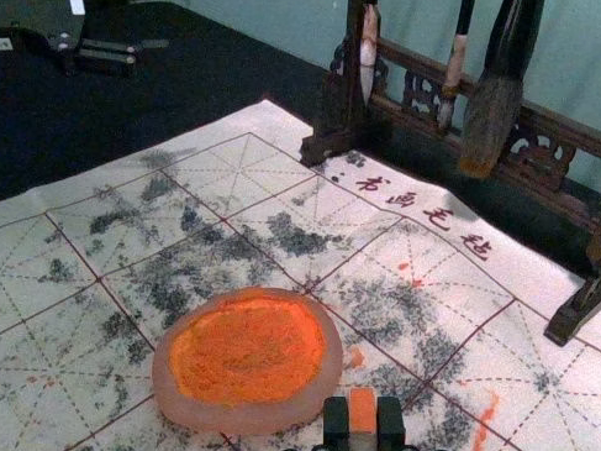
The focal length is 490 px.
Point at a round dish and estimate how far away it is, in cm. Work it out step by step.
Location: (265, 410)
Edges: (153, 361), (341, 361)
Size in the image = 341 - 153 = 188 px
Real size ~ 10.3 cm
Depth = focal length * real size / size in the image = 490 * 10.3 / 188 = 26.8 cm
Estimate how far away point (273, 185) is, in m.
0.409
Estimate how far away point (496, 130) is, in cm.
29.3
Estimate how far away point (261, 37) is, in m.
0.659
